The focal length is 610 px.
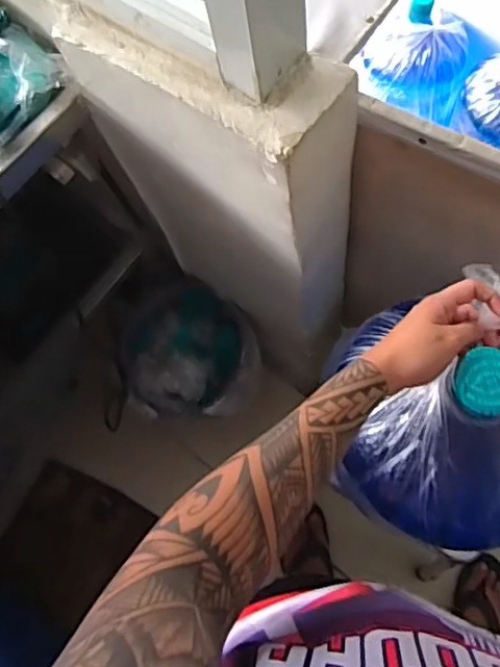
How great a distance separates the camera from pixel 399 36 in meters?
1.17

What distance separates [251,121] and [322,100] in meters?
0.07

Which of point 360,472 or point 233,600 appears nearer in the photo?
point 233,600

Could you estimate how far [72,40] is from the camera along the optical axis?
567 mm

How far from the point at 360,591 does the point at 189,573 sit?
0.19m

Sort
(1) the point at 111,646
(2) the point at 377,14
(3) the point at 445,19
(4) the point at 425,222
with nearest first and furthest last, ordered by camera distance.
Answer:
(1) the point at 111,646 → (2) the point at 377,14 → (4) the point at 425,222 → (3) the point at 445,19

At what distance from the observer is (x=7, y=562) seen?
137.6 centimetres

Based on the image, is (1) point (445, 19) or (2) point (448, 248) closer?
(2) point (448, 248)

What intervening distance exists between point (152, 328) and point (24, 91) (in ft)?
2.12

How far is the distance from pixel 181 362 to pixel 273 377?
7.66 inches

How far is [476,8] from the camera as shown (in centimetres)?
119.4

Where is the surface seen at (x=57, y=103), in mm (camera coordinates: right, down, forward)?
(-224, -270, 682)

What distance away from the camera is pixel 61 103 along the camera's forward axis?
68.3 cm

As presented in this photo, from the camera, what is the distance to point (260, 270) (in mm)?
871

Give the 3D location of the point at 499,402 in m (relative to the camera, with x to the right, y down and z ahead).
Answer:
(0.206, 0.053, 0.506)

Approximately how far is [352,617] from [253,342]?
781 mm

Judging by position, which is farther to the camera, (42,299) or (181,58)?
(42,299)

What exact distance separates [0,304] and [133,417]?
1.036ft

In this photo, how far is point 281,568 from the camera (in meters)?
1.30

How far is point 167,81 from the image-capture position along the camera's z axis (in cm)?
54.2

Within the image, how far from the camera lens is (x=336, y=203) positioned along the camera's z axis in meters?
0.72

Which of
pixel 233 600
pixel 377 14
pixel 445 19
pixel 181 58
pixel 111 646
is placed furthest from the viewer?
pixel 445 19

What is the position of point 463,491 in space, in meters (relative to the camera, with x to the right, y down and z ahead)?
(0.197, 0.139, 0.582)
